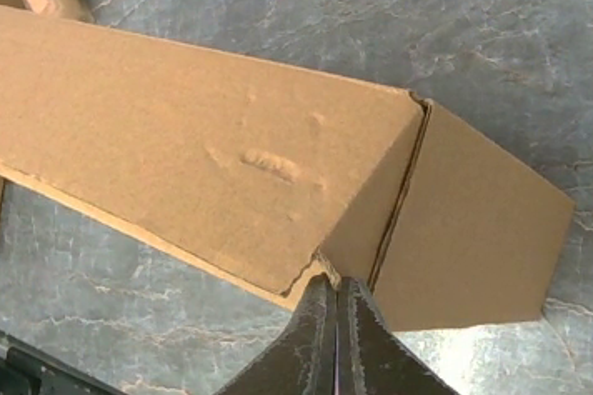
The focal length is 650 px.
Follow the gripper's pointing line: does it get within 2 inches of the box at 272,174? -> yes
